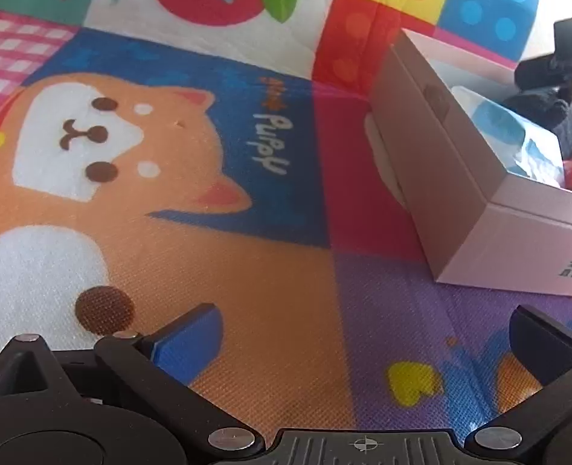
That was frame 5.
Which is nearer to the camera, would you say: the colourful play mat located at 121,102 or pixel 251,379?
pixel 251,379

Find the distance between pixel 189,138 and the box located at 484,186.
0.161 m

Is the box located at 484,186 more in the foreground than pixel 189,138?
yep

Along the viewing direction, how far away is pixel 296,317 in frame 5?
0.181 m

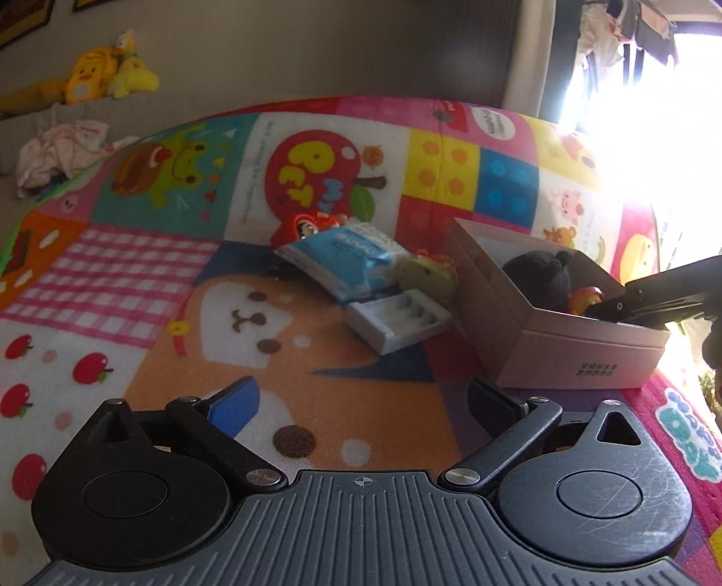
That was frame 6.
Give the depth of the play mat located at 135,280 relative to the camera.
0.265 m

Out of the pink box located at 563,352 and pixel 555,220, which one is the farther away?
pixel 555,220

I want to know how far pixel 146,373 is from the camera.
0.180 m

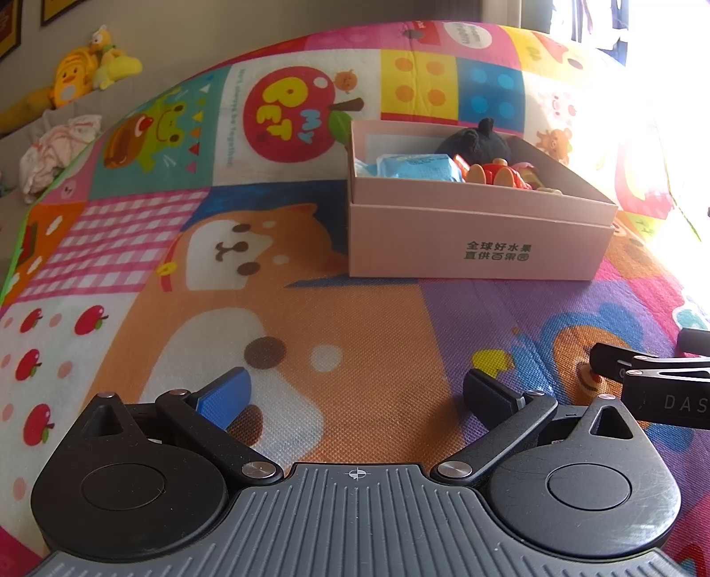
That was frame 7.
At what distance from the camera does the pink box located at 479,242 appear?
0.200 m

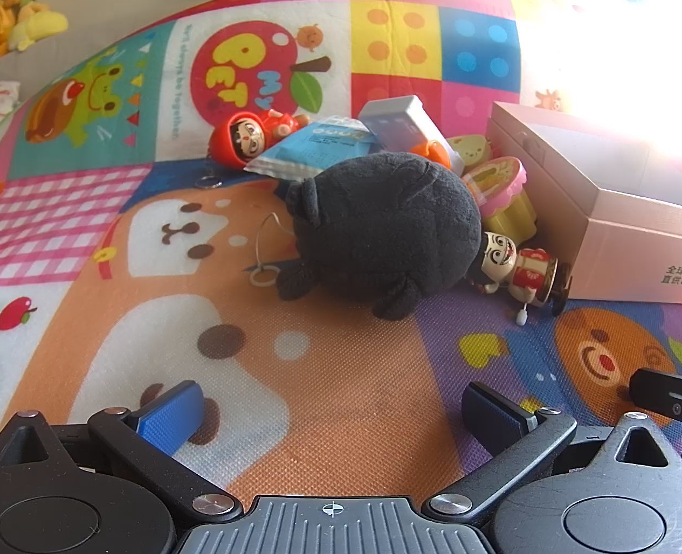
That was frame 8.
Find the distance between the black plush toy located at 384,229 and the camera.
0.160 m

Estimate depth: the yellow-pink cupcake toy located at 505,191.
0.200 m

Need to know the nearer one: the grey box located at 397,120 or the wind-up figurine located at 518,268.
the wind-up figurine

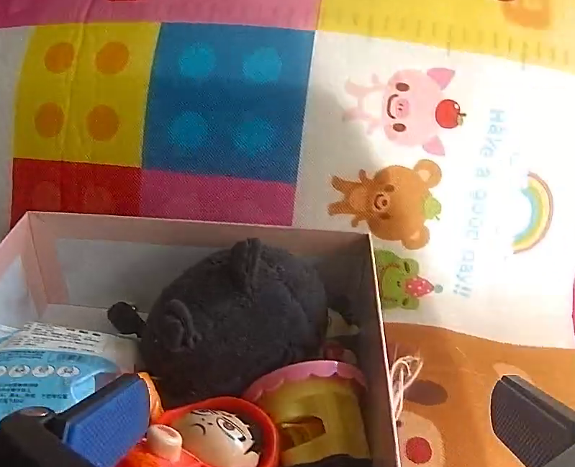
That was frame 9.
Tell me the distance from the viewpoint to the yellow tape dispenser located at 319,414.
0.207 m

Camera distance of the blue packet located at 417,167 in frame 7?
0.231 m

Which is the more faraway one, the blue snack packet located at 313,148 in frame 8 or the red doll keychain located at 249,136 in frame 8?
the red doll keychain

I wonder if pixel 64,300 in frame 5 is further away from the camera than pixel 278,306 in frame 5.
nope

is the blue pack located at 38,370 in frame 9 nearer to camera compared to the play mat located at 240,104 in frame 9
yep

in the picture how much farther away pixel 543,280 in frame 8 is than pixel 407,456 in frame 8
0.051 m

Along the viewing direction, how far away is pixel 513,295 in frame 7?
0.209 m

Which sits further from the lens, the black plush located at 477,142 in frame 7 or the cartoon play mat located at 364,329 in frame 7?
the black plush

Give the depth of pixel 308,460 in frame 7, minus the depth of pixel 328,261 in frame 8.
-0.039 m

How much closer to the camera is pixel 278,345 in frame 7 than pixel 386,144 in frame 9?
0.150 m

